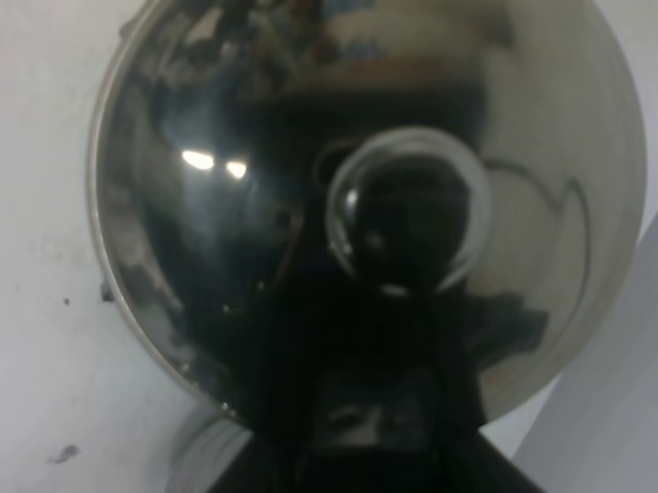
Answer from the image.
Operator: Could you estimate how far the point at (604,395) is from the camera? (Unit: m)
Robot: About 0.394 metres
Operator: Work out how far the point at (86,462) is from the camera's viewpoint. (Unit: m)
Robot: About 0.247 metres
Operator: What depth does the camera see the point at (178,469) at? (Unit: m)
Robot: About 0.265 metres
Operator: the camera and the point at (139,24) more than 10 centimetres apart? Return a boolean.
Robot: True
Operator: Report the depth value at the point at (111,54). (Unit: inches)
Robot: About 6.7 inches
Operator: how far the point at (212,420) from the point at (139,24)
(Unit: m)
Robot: About 0.163 metres
